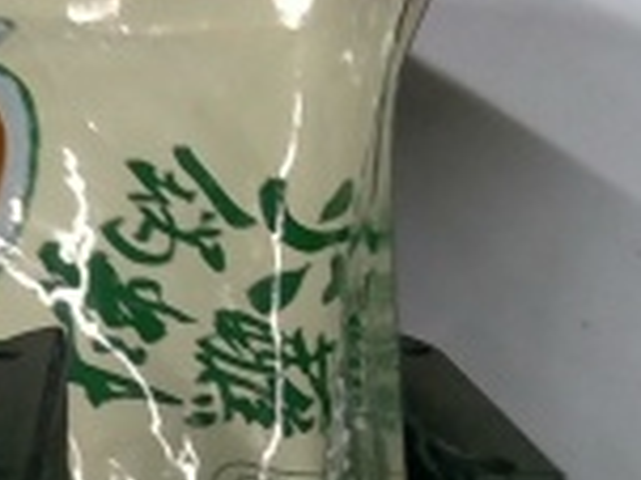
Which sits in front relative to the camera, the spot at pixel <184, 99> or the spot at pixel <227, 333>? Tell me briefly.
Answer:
The closer one is the spot at pixel <227, 333>.
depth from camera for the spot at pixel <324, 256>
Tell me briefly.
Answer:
5.5 inches from the camera.
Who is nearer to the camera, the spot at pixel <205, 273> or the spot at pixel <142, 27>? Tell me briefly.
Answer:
That's the spot at pixel <205, 273>.
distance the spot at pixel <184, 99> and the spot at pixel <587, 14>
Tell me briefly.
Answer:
Somewhere around 2.6 inches.
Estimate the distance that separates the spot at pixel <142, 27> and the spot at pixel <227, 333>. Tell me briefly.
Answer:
They're about 2.8 inches apart.
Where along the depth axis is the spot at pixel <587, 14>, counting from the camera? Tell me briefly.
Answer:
About 6.4 inches from the camera.
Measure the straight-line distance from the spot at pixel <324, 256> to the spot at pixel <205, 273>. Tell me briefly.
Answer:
I get 0.7 inches.
